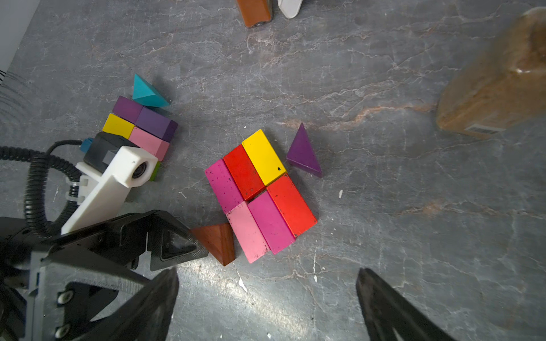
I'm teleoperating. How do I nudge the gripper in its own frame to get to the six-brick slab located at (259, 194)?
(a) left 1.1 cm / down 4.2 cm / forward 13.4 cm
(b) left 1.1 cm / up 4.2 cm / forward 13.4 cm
(a) left 1.1 cm / down 4.2 cm / forward 13.4 cm
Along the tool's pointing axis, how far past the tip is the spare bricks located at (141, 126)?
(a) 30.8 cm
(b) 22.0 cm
(b) 22.0 cm
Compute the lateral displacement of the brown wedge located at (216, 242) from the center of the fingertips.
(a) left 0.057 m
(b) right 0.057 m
(a) left 0.057 m
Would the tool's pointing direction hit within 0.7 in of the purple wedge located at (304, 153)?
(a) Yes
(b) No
(b) No
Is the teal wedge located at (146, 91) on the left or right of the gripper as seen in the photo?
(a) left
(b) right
(a) left
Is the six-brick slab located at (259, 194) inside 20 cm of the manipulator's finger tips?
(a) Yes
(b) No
(a) Yes
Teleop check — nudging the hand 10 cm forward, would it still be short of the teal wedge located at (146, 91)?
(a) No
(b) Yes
(b) Yes
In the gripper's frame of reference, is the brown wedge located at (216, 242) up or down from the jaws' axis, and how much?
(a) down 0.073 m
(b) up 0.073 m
(a) down 0.073 m
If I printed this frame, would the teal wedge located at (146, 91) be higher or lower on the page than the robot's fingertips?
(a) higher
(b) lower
(a) higher
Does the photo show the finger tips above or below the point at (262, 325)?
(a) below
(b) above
(b) above
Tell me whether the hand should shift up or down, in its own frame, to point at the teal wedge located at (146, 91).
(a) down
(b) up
(b) up
